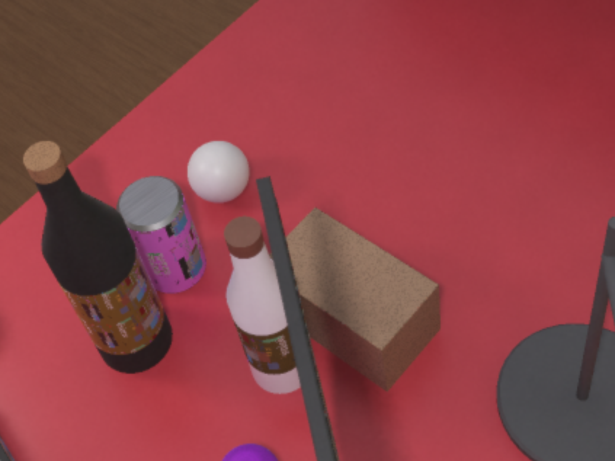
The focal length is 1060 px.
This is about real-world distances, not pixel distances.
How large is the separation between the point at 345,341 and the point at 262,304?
0.12 metres

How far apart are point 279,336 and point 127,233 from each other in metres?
0.16

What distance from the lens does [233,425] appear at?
39.36 inches

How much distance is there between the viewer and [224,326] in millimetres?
1060

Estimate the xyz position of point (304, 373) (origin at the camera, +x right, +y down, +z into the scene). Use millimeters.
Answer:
(-2, 66, 495)

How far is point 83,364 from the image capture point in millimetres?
1055

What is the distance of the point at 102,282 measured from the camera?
2.977 ft

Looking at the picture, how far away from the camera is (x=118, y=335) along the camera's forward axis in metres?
0.98

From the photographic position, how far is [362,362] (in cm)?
98.9

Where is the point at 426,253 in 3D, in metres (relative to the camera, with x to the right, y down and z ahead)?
(0.120, 0.023, 1.081)

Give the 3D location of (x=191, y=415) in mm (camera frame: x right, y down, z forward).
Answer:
(-111, 175, 1010)

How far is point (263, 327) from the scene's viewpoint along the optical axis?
0.91 meters

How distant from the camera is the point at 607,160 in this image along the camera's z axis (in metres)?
1.12

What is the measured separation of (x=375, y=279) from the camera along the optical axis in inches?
38.28
